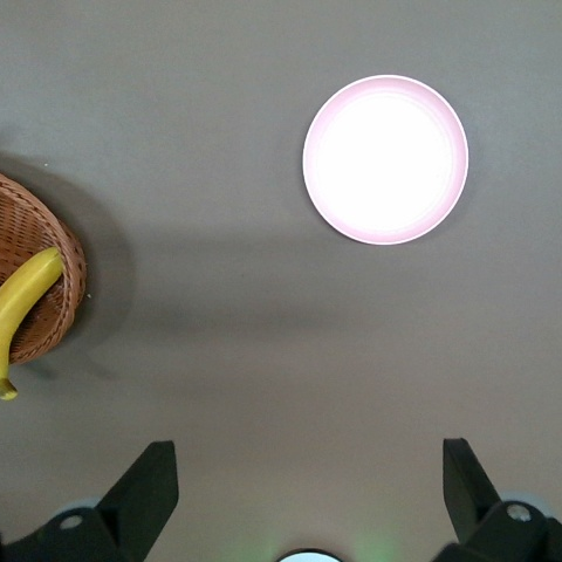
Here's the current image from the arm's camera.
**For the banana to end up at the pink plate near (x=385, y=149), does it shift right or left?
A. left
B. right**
B. right

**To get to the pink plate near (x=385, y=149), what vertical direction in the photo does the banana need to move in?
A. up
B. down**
A. up

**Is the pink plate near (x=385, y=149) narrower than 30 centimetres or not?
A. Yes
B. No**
A. Yes

